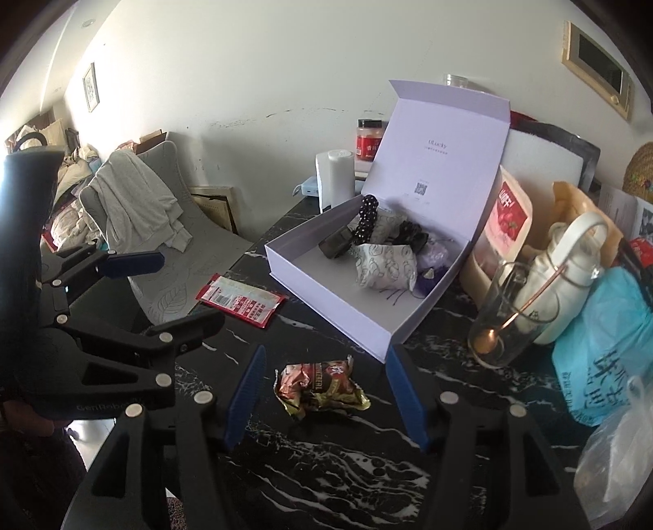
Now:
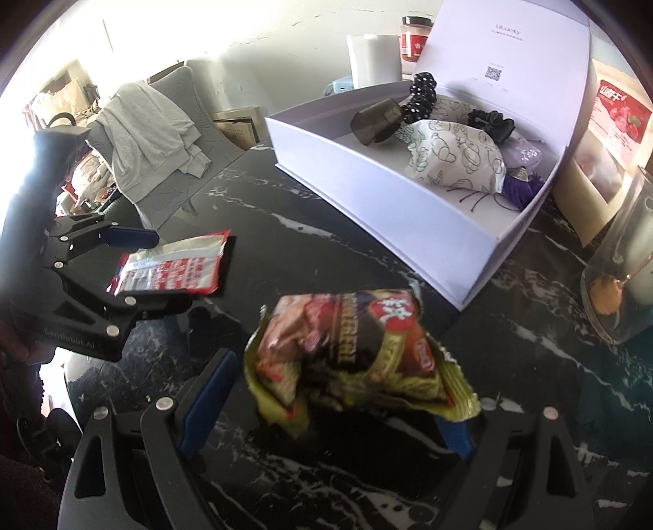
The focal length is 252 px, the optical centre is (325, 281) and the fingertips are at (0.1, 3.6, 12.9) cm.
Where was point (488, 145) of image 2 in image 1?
[407, 258]
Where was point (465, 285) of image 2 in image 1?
[383, 352]
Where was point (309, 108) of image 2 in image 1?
[290, 234]
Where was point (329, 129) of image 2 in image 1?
[304, 246]
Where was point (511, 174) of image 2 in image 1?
[422, 274]
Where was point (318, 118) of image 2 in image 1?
[296, 239]
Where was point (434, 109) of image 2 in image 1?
[375, 228]
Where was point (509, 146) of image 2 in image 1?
[423, 253]
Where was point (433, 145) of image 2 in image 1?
[370, 268]
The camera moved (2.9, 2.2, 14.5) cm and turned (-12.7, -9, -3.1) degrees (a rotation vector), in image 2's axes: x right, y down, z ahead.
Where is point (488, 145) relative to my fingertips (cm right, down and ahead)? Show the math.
In image 1: (407, 258)
Lens distortion: too large to triangulate
Estimated depth ≈ 15.9 cm
Right of the camera ≈ 14.0 cm
Down from the camera ≈ -11.8 cm
From the fingertips = (right, down, depth) - fingertips = (14.0, -11.8, 15.9) - (0.1, 3.6, 12.9) = (13.9, -15.4, 3.0) cm
Would the fingertips close on that exact spot? no
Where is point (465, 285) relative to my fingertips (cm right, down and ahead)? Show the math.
In image 1: (383, 352)
Lens distortion: too large to triangulate
Estimated depth ≈ 11.8 cm
Right of the camera ≈ 7.4 cm
Down from the camera ≈ 0.2 cm
From the fingertips = (right, down, depth) - fingertips = (7.4, 0.2, 11.8) - (0.1, 3.6, 12.9) = (7.3, -3.4, -1.1) cm
Would the fingertips close on that exact spot? no
